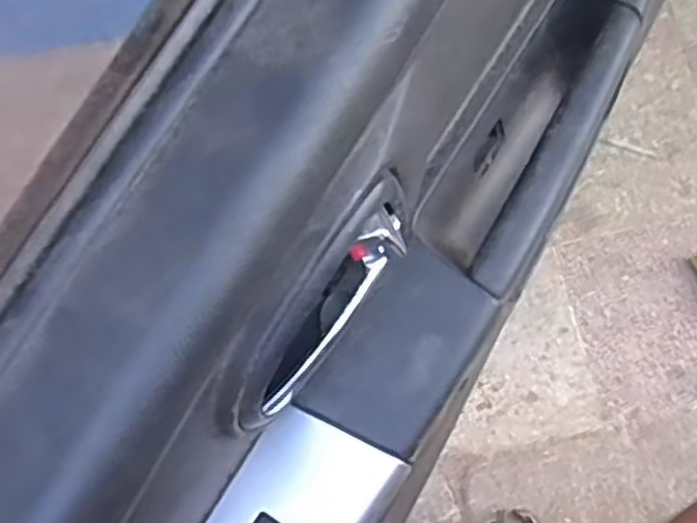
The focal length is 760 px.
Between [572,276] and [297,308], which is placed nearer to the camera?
[297,308]

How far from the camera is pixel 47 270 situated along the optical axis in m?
0.29

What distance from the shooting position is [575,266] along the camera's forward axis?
1502 mm

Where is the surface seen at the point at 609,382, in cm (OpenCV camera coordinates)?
(50.3, 23.1, 139.9)

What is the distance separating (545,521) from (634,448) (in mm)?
221

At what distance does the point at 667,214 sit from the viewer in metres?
1.51

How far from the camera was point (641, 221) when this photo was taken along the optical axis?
1518 millimetres

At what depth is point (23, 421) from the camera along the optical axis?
274mm

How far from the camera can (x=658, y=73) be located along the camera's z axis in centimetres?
163.1

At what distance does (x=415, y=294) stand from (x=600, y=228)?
121.0cm

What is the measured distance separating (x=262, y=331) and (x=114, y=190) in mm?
78

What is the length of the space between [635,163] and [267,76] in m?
1.43

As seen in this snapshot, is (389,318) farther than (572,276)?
No

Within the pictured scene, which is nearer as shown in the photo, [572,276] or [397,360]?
[397,360]

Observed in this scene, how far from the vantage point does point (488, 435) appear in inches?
55.17

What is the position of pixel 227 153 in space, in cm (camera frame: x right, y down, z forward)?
(-4.1, -3.6, 29.0)

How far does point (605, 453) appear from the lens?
1362 millimetres

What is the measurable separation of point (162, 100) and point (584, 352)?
50.00 inches

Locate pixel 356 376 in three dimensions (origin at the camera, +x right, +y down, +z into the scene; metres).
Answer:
(0.005, 0.062, 0.404)

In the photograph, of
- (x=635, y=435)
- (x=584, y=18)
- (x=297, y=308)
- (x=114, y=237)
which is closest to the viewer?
(x=114, y=237)

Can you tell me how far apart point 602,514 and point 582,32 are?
108.4cm

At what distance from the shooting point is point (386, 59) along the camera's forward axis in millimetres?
308

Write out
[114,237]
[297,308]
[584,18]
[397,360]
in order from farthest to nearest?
[584,18], [397,360], [297,308], [114,237]
